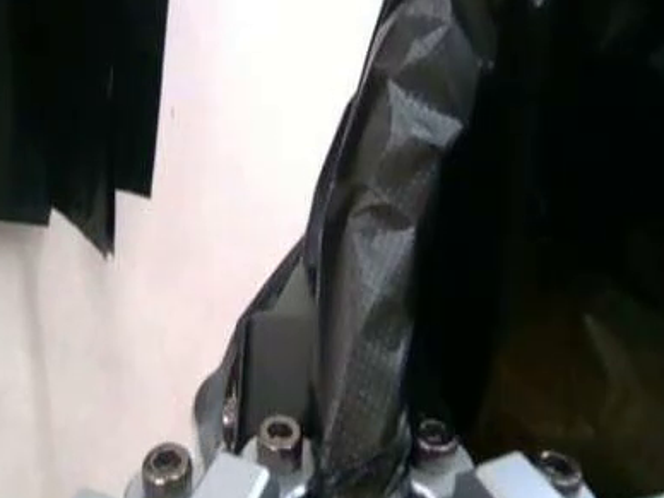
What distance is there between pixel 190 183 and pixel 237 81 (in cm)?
9.7

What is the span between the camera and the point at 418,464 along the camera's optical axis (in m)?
0.098

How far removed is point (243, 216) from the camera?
0.649 m

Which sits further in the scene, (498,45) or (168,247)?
(168,247)

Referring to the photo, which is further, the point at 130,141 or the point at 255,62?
the point at 255,62

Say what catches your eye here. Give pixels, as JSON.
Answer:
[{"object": "film", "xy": [367, 468]}]

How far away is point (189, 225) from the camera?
22.49 inches

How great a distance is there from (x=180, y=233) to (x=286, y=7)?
0.745 ft

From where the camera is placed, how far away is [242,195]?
640mm

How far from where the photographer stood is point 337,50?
748 millimetres

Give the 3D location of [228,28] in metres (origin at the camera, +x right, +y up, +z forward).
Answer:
(-0.104, 0.164, 0.562)

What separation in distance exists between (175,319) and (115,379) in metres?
0.083

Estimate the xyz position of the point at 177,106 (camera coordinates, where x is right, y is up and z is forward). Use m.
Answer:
(-0.147, 0.100, 0.522)

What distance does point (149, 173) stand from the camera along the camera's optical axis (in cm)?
43.2

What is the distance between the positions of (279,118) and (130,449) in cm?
32.9

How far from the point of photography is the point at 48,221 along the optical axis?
1.335ft

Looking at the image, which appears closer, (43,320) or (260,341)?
(260,341)

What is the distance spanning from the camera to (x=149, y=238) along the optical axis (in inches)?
20.70
